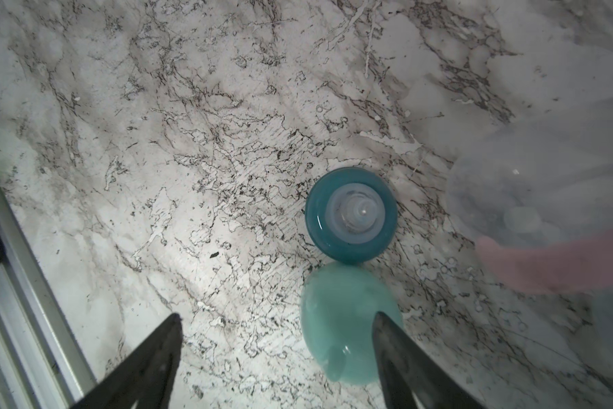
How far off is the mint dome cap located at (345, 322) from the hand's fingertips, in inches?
That's about 2.2 in.
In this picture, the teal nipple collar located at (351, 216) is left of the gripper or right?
I'm going with right.
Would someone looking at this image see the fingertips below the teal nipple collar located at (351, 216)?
Yes.
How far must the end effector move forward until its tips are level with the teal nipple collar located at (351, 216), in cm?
7.0 cm in the pointing direction.
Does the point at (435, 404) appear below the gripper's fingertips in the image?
Yes.
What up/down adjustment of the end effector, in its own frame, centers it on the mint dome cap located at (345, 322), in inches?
It's 1.2 in down.
